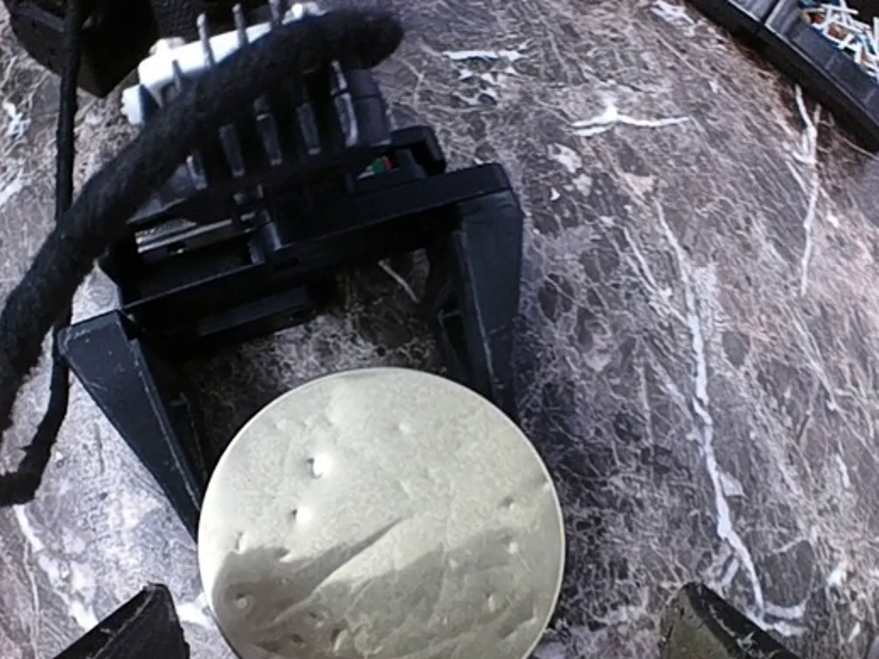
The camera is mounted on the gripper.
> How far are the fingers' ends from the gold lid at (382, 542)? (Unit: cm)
2.9 cm.
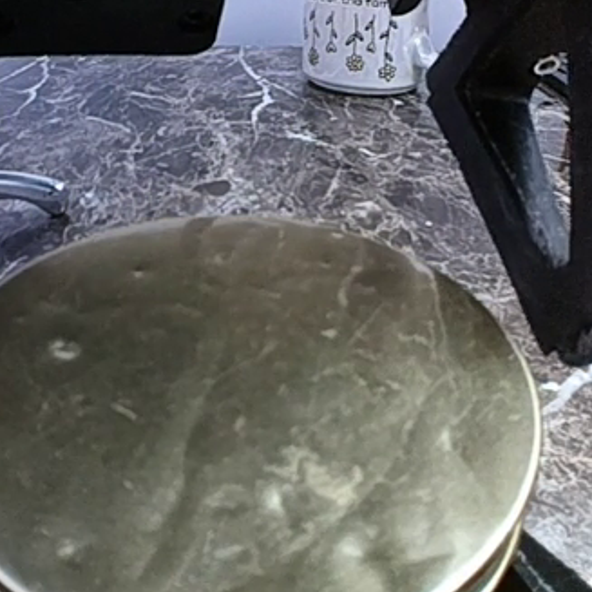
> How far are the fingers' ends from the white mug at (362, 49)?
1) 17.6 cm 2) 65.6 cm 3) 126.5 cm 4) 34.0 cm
4)
